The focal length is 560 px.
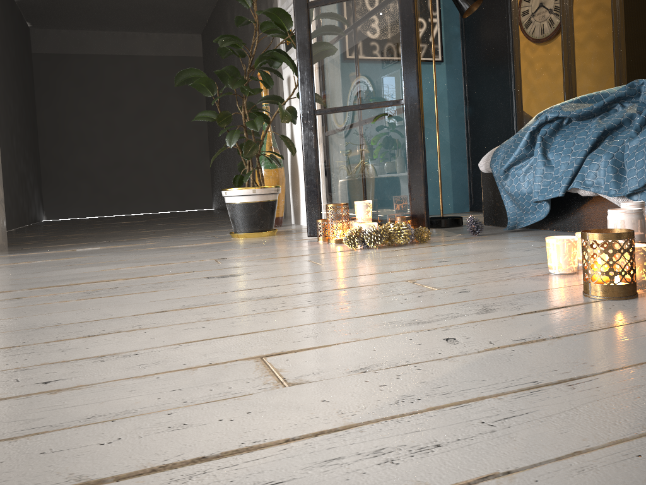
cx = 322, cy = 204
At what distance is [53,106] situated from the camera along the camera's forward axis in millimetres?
8821

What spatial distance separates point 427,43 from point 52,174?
6875 millimetres

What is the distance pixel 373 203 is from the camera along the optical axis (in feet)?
9.20

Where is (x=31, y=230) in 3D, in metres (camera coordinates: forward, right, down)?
(5.84, -3.05, 0.27)

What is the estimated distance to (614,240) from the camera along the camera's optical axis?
1159 millimetres

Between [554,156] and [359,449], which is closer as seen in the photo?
[359,449]

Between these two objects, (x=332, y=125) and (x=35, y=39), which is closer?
(x=332, y=125)

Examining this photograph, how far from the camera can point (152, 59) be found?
30.6 feet

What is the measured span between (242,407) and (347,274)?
1.02m

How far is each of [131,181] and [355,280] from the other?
831 cm

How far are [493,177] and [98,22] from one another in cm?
758

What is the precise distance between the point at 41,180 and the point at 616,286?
9.14 m

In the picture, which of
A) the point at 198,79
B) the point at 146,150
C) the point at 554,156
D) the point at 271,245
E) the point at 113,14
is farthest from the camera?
the point at 146,150

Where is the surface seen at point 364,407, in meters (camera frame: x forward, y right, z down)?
(0.68, 0.05, 0.25)

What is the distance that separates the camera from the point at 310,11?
2.89m

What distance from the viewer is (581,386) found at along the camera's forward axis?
0.71 metres

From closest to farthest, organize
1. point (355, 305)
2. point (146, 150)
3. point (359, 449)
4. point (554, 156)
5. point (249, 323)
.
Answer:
point (359, 449)
point (249, 323)
point (355, 305)
point (554, 156)
point (146, 150)

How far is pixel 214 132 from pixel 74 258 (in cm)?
648

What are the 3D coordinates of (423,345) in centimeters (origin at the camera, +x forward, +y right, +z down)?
(93, 17, 23)

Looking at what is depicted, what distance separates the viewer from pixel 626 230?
122cm

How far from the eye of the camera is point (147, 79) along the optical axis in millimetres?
9297

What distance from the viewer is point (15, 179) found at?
259 inches
